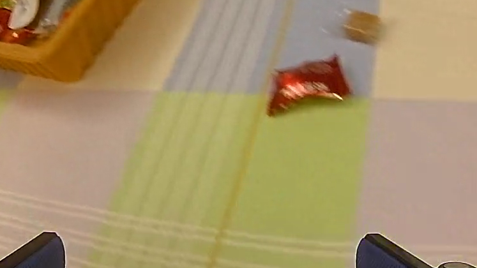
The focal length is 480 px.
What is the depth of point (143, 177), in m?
0.303
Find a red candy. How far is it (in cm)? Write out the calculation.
Position in the image: (316, 78)
Opposite edges: (272, 92), (344, 76)
Span in the image = √((344 − 272)² + (92 − 76)²) = 74 px
True span ≈ 4.7 cm
Distance from the camera = focal length × true span ÷ span in the image = 480 × 4.7 ÷ 74 = 30.5 cm
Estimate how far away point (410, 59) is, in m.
0.300
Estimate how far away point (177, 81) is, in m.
0.347
